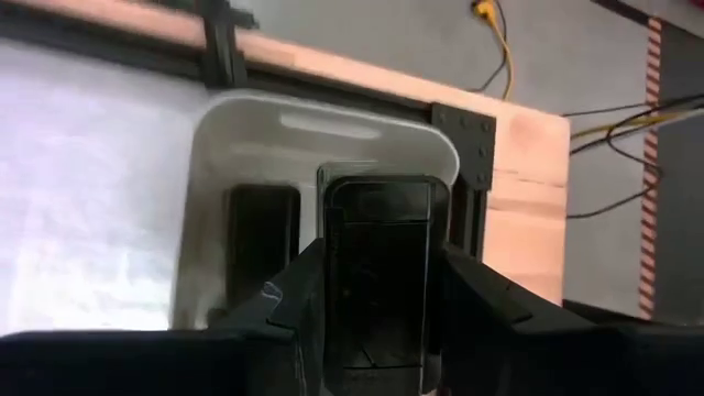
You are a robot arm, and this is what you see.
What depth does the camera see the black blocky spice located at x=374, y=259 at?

8.6 centimetres

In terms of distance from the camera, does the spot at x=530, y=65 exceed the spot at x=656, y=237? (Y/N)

N

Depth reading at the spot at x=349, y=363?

8.9 centimetres

